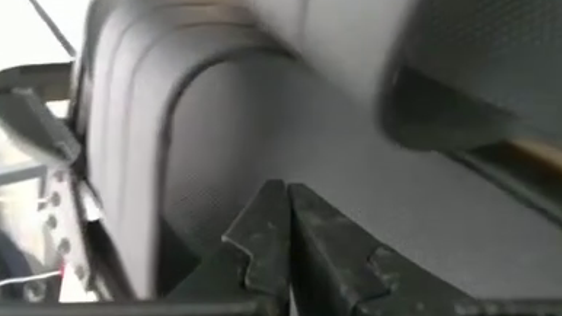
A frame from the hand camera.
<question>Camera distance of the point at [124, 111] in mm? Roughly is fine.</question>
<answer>About 158 millimeters</answer>
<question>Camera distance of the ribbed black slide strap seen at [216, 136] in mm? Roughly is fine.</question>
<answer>About 137 millimeters</answer>
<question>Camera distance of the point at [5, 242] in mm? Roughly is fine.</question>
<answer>About 2398 millimeters</answer>
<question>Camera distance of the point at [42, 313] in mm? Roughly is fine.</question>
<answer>About 34 millimeters</answer>
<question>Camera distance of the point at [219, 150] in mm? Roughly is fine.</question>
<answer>About 138 millimeters</answer>
